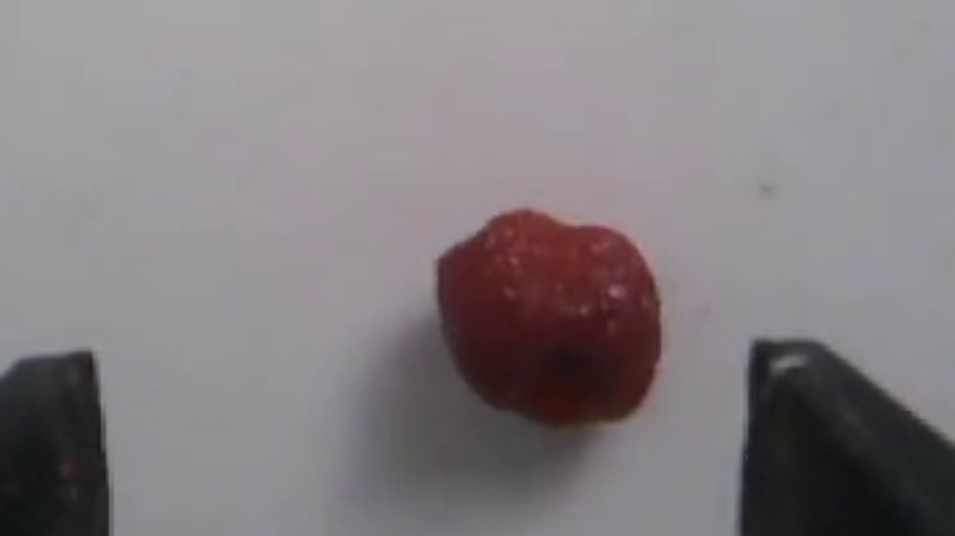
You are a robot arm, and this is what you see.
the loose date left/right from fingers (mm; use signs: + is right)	14
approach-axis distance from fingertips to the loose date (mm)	26
